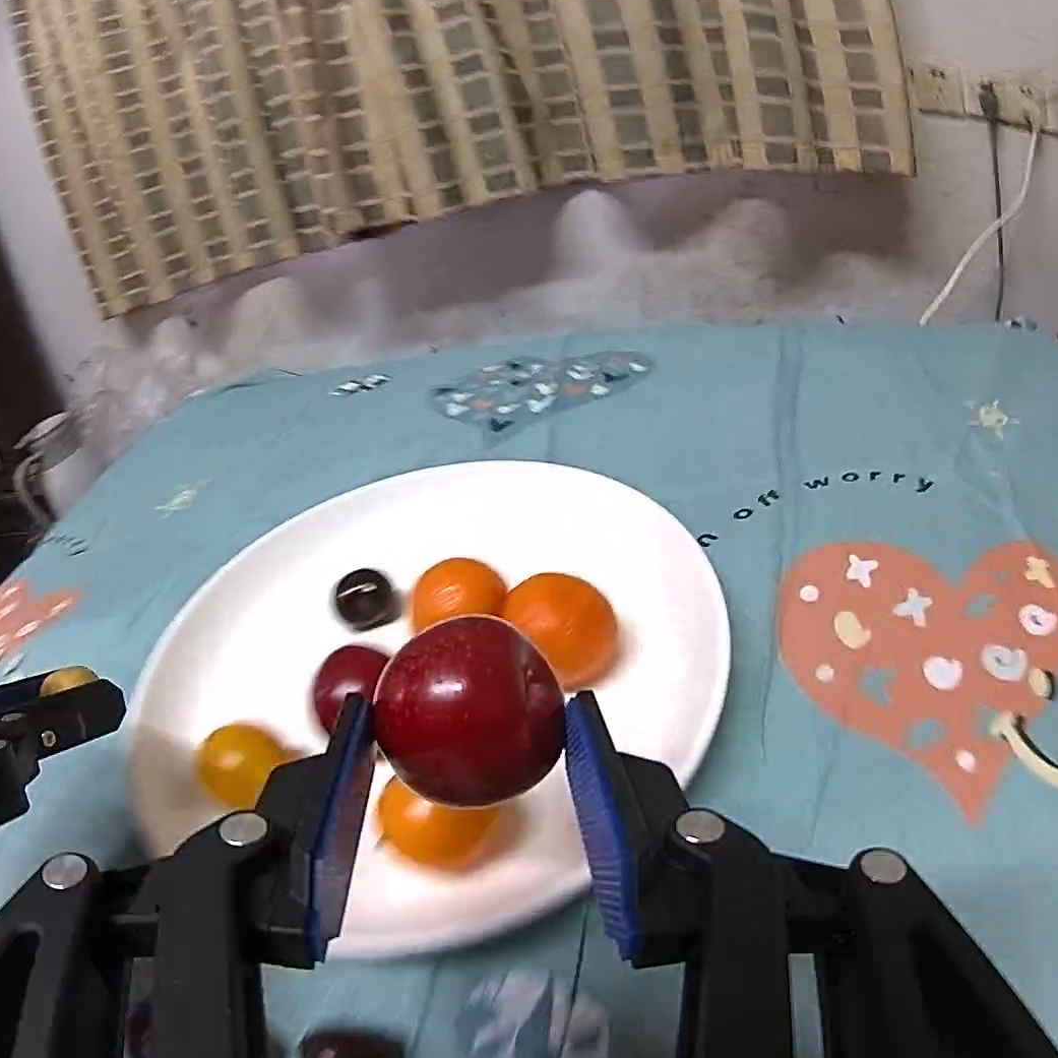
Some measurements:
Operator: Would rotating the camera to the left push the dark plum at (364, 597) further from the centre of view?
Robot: no
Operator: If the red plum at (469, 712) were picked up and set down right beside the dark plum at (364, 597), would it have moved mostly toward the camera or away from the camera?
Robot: away from the camera
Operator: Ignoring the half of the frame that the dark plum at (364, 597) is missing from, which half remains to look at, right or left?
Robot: left
